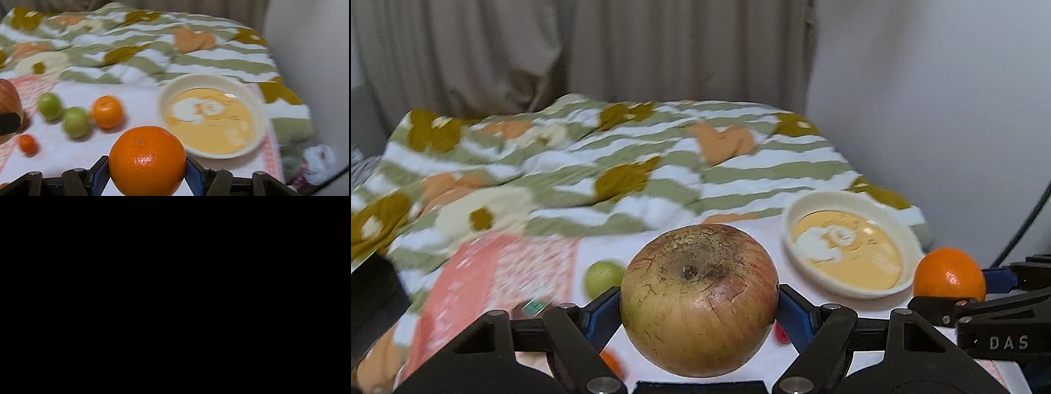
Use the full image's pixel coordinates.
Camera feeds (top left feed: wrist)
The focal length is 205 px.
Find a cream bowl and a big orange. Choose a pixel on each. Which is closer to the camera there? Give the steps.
Cream bowl: at (259, 118), depth: about 32.5 cm
Big orange: at (147, 164), depth: about 11.2 cm
Compare the depths: 11.2 < 32.5
Answer: big orange
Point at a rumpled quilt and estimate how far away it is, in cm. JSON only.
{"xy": [116, 53], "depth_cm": 84.5}
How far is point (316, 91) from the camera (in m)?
0.628
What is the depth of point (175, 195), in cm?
26.7
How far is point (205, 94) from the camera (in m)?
0.396
